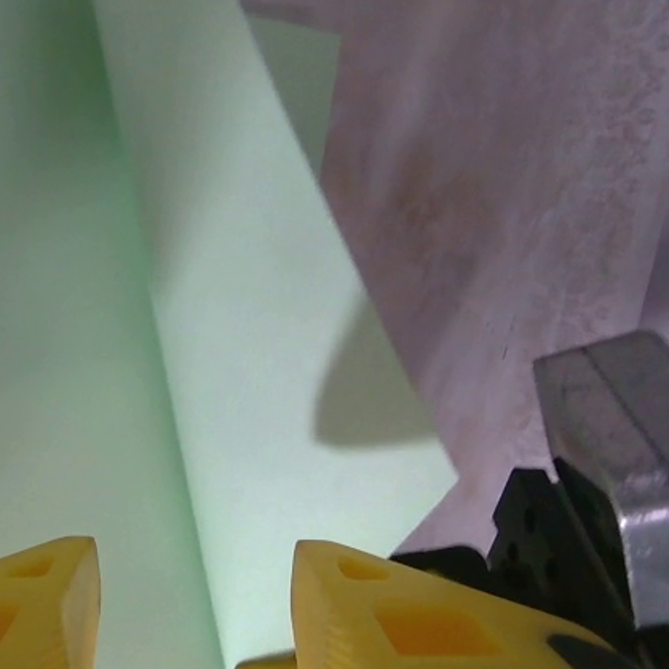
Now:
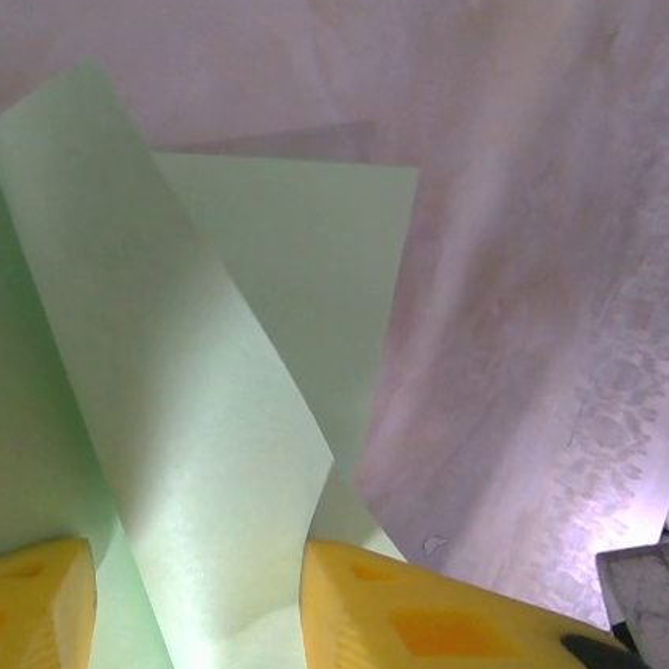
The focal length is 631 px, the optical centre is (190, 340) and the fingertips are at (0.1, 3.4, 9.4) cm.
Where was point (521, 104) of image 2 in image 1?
[437, 23]
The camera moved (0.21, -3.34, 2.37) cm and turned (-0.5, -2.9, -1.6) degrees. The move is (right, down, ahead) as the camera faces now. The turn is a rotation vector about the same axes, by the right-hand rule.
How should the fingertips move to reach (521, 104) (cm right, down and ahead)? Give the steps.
Match in image 1: (437, 23)
Lens distortion: small
With the camera's turn undone = (437, 23) rotated by (0.5, 2.9, 1.6) degrees = (485, 17)
Disparity in y = 17 - 104 = -87 px
Pixels from centre = 17 - 340 = -323 px
Depth = (focal length * move down - pixels from centre * move ahead) / disparity = (631 * (-3.34) - (-323) * 2.37) / (-87) = (-2107.54 - (-765.51)) / (-87) = -1342.03 / (-87) = 15.4 cm
Right of the camera = (x - centre x) * depth / focal length = (521 - 190) * 15.4 / 631 = 8.1 cm
Down from the camera = (y - centre y) * depth / focal length = (104 - 340) * 15.4 / 631 = -5.8 cm
Offset = (right, down, depth) - fingertips = (8.1, -5.8, 15.4) - (0.1, 3.4, 9.4) = (8.0, -9.2, 6.0) cm
Is that point where the fingertips would close? no
